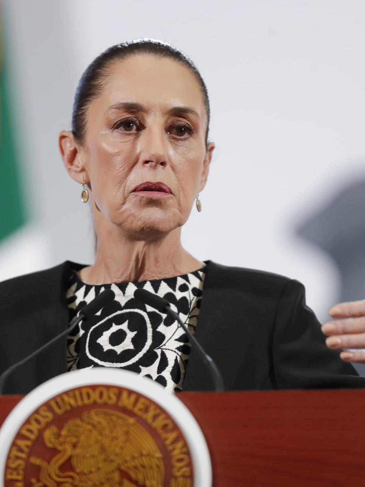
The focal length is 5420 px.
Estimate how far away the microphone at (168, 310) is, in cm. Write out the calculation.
Edge pixels: (138, 288), (224, 387)
True size parallel to the image plane: about 14.2 cm
Size in pixels = sqrt((224 - 138)^2 + (387 - 288)^2) = 131 px
Distance from the camera = focal length * true size / size in pixels = 5420 * 14.2 / 131 = 587.5 cm
